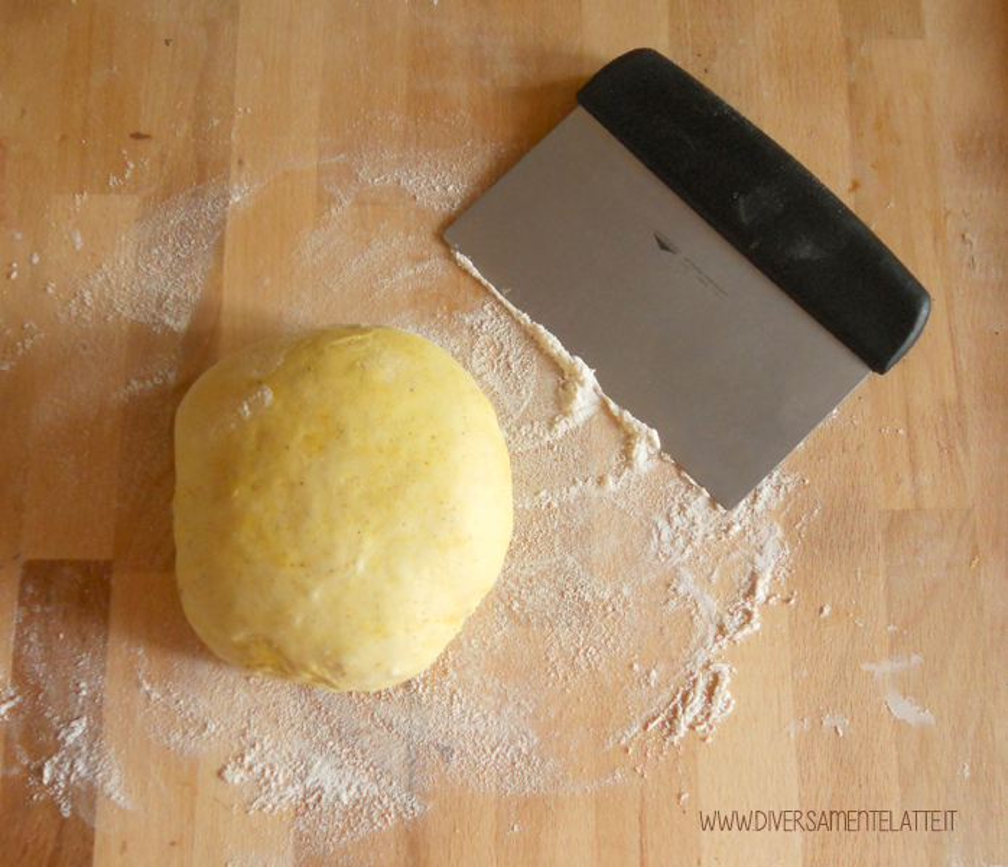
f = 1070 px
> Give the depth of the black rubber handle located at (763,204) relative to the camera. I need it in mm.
Maybe 411 mm.
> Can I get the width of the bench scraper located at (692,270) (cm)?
The bench scraper located at (692,270): about 15.3 cm.
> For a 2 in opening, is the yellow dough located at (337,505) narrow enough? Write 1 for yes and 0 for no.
0
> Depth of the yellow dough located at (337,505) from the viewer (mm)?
It's roughly 343 mm from the lens.
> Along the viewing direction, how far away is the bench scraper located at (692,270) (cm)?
The bench scraper located at (692,270) sits about 41.8 cm away.
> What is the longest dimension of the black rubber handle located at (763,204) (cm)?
Maybe 15.8 cm.
